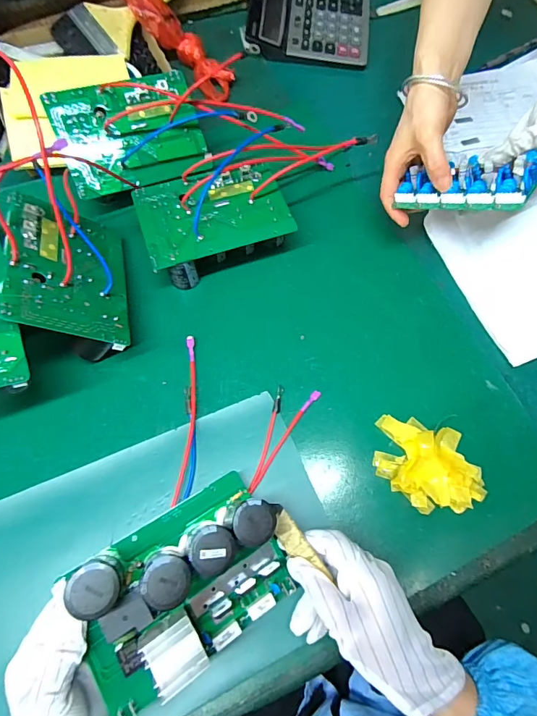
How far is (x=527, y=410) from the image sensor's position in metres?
0.423

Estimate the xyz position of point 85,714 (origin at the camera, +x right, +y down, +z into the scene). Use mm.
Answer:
(-125, 244, 289)

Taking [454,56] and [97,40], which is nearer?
[454,56]

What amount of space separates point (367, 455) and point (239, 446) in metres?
0.129

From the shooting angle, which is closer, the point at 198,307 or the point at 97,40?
the point at 198,307

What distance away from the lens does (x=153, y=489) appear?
1.288 feet

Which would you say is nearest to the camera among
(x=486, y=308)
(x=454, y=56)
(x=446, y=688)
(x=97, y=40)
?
(x=446, y=688)

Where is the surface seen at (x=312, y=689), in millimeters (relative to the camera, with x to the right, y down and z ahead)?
(48, 360, 449)

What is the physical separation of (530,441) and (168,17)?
0.710 m

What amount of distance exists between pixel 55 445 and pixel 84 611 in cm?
18.9

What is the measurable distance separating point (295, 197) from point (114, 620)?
1.523 ft

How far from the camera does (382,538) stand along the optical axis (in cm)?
38.1

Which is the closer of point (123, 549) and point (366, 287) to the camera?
point (123, 549)

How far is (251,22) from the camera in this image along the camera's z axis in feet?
1.987

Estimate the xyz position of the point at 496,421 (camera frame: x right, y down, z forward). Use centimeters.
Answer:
(23.7, 6.6, 41.8)

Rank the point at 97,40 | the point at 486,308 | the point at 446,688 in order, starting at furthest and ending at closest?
the point at 97,40 → the point at 486,308 → the point at 446,688

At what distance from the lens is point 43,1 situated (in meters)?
0.561

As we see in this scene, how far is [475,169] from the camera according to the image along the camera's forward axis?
38.2 centimetres

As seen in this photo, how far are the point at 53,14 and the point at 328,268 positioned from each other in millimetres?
537

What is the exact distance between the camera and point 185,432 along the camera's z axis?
406 mm

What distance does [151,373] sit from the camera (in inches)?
17.23

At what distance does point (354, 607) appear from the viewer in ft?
0.997

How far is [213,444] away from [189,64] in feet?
1.821
